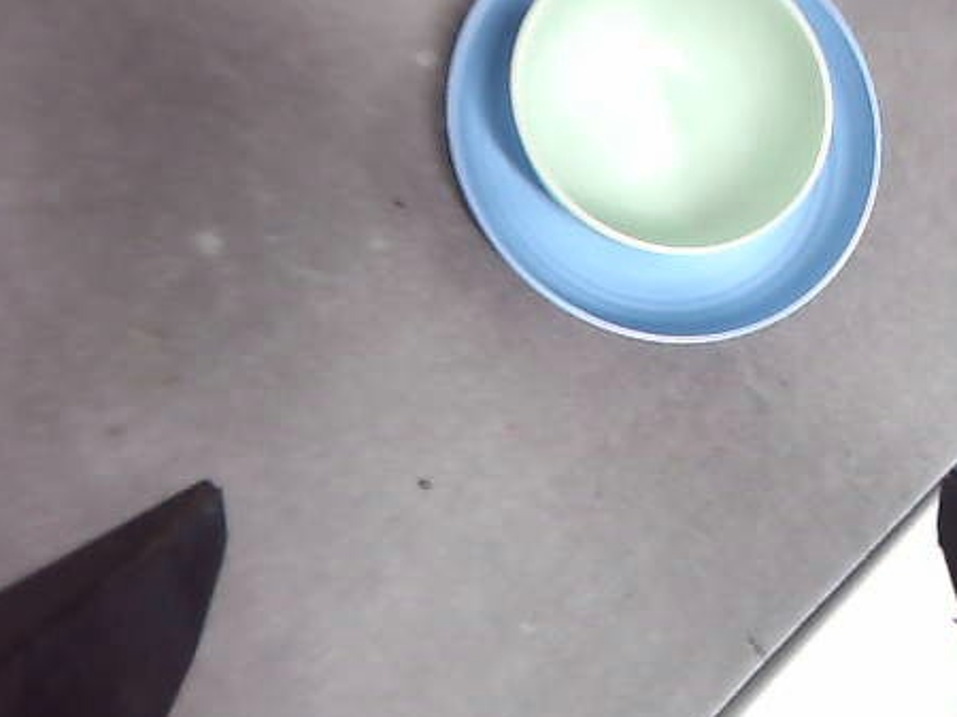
Question: How far is it, along the gripper's heading, from the fingertips to the bowl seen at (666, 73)?
Answer: 35.3 centimetres.

Question: Would a 13 centimetres advance of the TCP along its approach vector fall short of the plate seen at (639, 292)? Yes or no?
Answer: Yes.

Question: How far must the arm move sideways so the gripper is aligned with the plate?
Answer: Right 2.3 centimetres.

Question: Looking at the image, is the bowl situated on the gripper's left or right?
Answer: Right.

